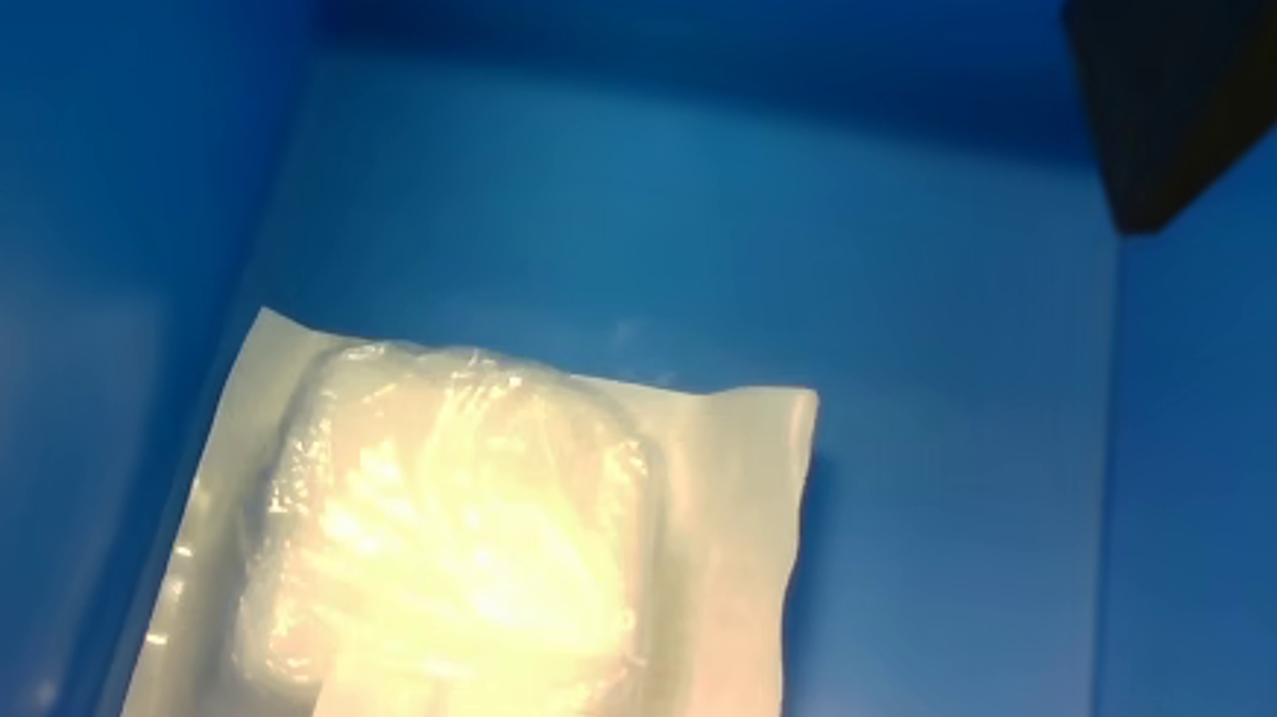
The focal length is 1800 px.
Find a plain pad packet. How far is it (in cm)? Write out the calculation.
Position in the image: (563, 542)
Endpoints: (175, 549), (778, 638)
Span in the image = √((778 - 175)² + (638 - 549)²) = 610 px
Real span ≈ 8.6 cm
Depth = focal length × real span / span in the image = 1800 × 8.6 / 610 = 25.4 cm
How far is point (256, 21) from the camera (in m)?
0.281
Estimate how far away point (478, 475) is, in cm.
24.9
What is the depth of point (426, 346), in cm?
27.1
